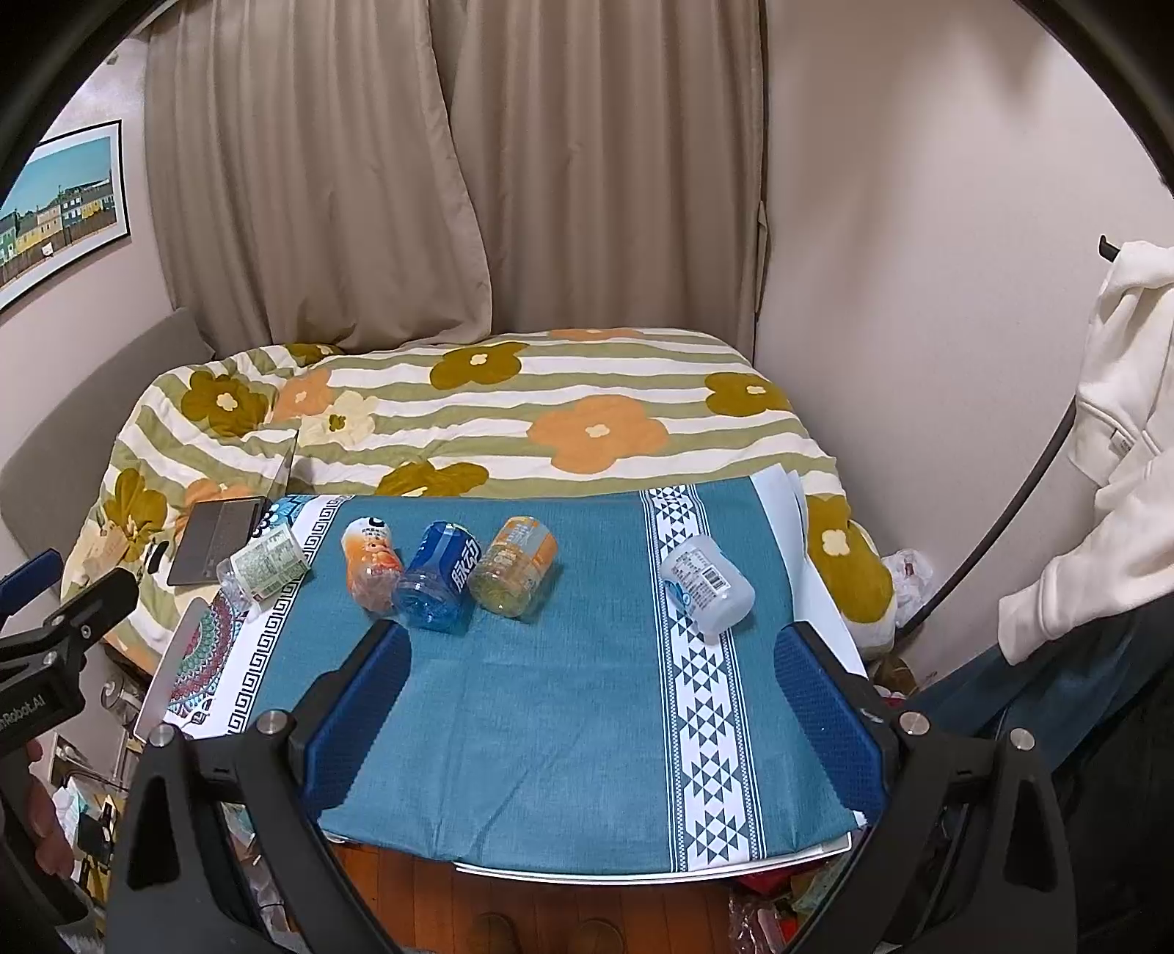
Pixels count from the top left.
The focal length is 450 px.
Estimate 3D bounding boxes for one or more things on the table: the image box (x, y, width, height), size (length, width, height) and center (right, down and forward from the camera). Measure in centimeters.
blue labeled plastic bottle: [393, 522, 88, 110], [8.8, 5.7, 6.2], [-13.4, 10.0, 40.2] cm
clear plastic bottle: [660, 535, 95, 103], [7.8, 5.3, 6.0], [10.5, 10.5, 38.8] cm
clear plastic bottle: [469, 516, 89, 102], [8.1, 5.8, 6.0], [-6.7, 8.9, 41.6] cm
clear plastic bottle: [341, 517, 63, 98], [8.6, 5.7, 5.9], [-21.7, 9.1, 41.9] cm

